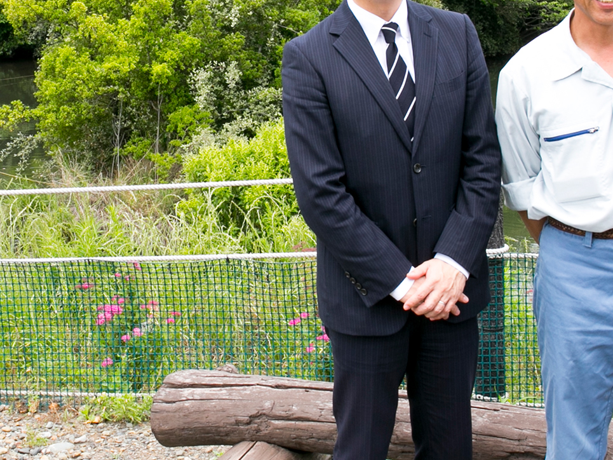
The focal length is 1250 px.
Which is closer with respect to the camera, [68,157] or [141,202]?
[141,202]

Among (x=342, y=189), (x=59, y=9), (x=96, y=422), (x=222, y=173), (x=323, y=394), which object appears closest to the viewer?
(x=342, y=189)

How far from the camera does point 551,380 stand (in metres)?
3.36

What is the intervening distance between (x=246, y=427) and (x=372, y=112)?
143 cm

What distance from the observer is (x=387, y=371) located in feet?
11.2

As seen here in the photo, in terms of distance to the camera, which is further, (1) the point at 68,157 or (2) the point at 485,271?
(1) the point at 68,157

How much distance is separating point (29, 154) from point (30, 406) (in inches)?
737

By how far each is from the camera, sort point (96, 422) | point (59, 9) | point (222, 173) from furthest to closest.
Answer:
point (59, 9)
point (222, 173)
point (96, 422)

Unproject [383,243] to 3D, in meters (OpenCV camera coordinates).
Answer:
(0.20, 0.03, 3.24)

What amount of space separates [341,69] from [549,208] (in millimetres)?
653

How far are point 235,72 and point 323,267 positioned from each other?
1598cm

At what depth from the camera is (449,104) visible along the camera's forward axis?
132 inches

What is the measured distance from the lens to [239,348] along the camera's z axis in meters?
5.97

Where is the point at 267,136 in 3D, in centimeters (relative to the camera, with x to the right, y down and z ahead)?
(-43, -101, 1351)

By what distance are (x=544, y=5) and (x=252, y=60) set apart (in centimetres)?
1989

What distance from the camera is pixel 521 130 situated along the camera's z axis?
11.1 feet

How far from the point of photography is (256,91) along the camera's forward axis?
63.4 feet

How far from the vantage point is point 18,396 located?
5.82 m

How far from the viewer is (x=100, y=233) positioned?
10.1 metres

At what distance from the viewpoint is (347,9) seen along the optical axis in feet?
11.2

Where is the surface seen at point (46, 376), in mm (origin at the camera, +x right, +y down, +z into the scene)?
(-1257, 708, 5984)

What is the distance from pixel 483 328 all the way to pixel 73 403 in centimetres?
191

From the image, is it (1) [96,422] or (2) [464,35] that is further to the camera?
(1) [96,422]
